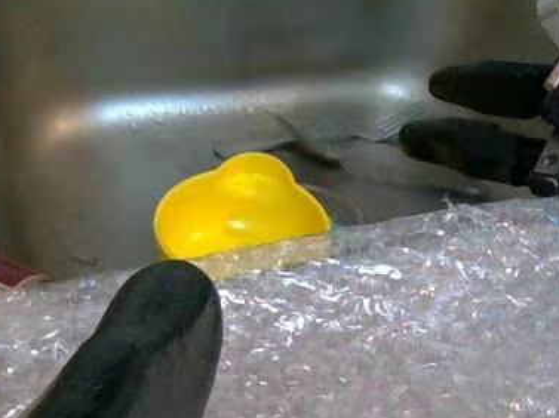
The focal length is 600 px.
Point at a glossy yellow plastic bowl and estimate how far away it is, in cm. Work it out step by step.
Location: (242, 205)
Endpoints: (155, 218), (303, 189)
Apparent size = √((303 - 155)² + (218 - 189)²) = 151 px
Real size ≈ 9.7 cm
Distance = focal length × real size / apparent size = 600 × 9.7 / 151 = 38.5 cm
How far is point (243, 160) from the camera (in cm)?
40.0
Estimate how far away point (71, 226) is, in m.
0.39
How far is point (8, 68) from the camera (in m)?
0.37
